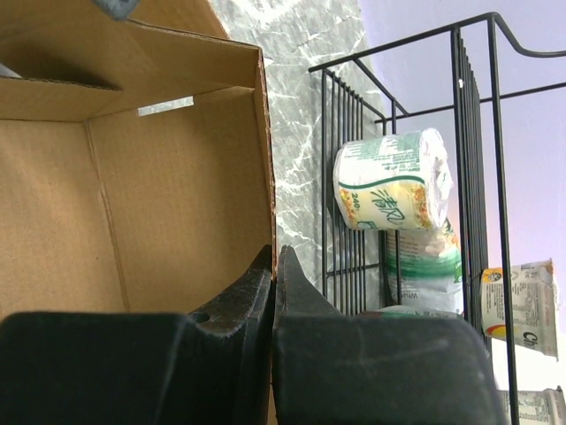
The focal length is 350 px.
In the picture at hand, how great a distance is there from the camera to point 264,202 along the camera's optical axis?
0.153 meters

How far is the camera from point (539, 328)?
0.292m

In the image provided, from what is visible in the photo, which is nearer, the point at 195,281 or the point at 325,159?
the point at 195,281

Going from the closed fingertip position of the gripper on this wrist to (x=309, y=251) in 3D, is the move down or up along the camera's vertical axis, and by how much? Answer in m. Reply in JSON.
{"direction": "down", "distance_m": 0.023}

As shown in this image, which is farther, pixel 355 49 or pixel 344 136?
pixel 355 49

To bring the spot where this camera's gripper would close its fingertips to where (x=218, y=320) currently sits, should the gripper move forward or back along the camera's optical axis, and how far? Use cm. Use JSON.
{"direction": "back", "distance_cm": 7.7}

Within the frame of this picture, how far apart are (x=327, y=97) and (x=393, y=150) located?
0.367 ft

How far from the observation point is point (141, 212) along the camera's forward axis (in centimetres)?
16.8

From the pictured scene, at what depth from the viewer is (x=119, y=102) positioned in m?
0.152

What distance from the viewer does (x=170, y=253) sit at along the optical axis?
166 mm

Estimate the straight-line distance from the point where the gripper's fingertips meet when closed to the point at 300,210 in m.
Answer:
0.188

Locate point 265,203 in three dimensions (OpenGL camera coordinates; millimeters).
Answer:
(-10, 3, -151)

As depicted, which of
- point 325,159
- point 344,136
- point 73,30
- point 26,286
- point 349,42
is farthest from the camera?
point 349,42

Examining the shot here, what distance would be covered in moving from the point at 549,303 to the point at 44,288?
1.165 ft

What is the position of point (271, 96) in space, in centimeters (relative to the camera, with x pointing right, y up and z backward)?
(-1.6, 10.0, -30.5)

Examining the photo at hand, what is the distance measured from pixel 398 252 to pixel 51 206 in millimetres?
424

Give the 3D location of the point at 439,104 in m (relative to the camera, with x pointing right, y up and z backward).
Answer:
(0.239, 0.169, -0.550)

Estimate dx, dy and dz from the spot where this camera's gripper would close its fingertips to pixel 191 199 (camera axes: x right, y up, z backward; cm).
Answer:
(-4.0, 2.3, -1.2)

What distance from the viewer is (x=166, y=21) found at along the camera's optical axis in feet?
0.442

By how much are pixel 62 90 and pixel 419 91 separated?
20.99 inches

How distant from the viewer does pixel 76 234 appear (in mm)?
163

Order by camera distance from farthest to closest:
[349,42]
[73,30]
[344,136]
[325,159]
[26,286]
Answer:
[349,42]
[344,136]
[325,159]
[26,286]
[73,30]

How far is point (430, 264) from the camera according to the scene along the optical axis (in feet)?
1.508

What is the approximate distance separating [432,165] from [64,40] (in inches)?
11.76

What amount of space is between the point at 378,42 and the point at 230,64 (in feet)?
1.556

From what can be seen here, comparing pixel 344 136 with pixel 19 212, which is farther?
pixel 344 136

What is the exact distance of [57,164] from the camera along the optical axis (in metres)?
0.156
